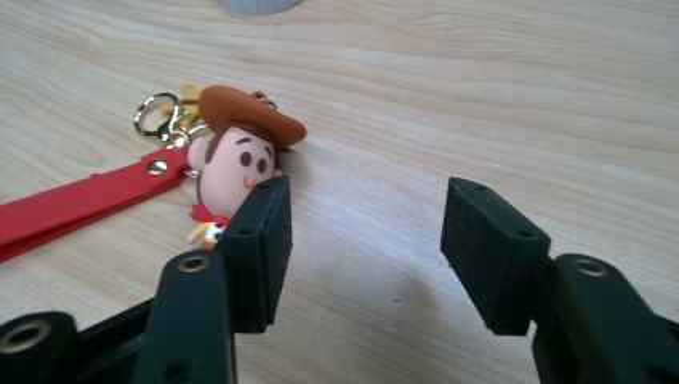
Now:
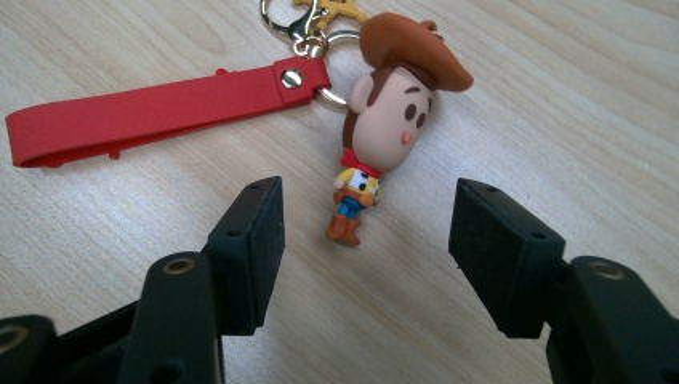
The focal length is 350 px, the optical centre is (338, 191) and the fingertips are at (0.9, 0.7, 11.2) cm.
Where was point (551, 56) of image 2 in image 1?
[389, 104]
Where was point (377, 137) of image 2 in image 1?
[220, 187]
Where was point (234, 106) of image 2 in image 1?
[103, 199]
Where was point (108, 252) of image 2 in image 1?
out of view
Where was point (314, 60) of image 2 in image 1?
[178, 148]
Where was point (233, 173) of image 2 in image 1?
[105, 262]
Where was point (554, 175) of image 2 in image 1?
[417, 192]
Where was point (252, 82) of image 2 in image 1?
[121, 177]
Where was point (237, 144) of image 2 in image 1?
[111, 235]
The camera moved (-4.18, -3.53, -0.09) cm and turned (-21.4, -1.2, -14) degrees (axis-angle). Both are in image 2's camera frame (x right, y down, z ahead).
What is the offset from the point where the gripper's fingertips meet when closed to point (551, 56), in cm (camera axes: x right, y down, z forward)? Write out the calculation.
Match in image 1: (389, 104)
Lens distortion: small
With the camera's turn undone = (389, 104) rotated by (21.4, 1.2, 14) degrees = (448, -36)
Shift in x = 448 - 551 = -103 px
Pixels from centre = 448 - 338 = 110 px
Depth = (focal length * move right - pixels from centre * move ahead) / shift = (350 * (-4.18) - 110 * (-0.09)) / (-103) = (-1463 - (-9.9)) / (-103) = -1453.1 / (-103) = 14.1 cm
Right of the camera = (x - centre x) * depth / focal length = (551 - 338) * 14.1 / 350 = 8.6 cm
Down from the camera = (y - centre y) * depth / focal length = (56 - 191) * 14.1 / 350 = -5.4 cm
Offset = (right, down, depth) - fingertips = (8.6, -5.4, 14.1) - (0.9, 0.7, 11.2) = (7.7, -6.1, 2.9) cm
Between the fingers? no
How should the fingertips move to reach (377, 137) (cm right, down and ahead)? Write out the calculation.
Match in image 1: (220, 187)
Lens distortion: small
With the camera's turn undone = (220, 187) rotated by (21.4, 1.2, 14) degrees = (239, 20)
Shift in x = 239 - 377 = -138 px
Pixels from centre = 239 - 338 = -99 px
Depth = (focal length * move right - pixels from centre * move ahead) / shift = (350 * (-4.18) - (-99) * (-0.09)) / (-138) = (-1463 - 8.91) / (-138) = -1471.91 / (-138) = 10.7 cm
Right of the camera = (x - centre x) * depth / focal length = (377 - 338) * 10.7 / 350 = 1.2 cm
Down from the camera = (y - centre y) * depth / focal length = (137 - 191) * 10.7 / 350 = -1.7 cm
Offset = (right, down, depth) - fingertips = (1.2, -1.7, 10.7) - (0.9, 0.7, 11.2) = (0.3, -2.4, -0.5) cm
Between the fingers? no
